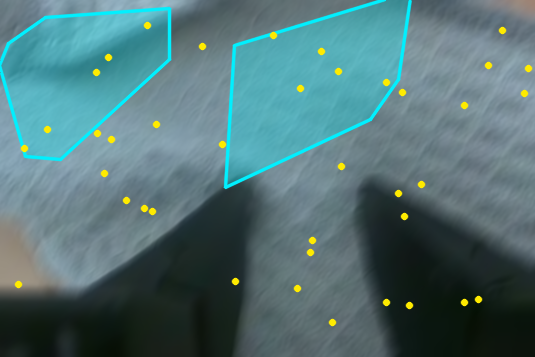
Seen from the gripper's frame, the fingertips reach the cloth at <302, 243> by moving 0.0 cm to the left, 1.3 cm down and 0.0 cm back.
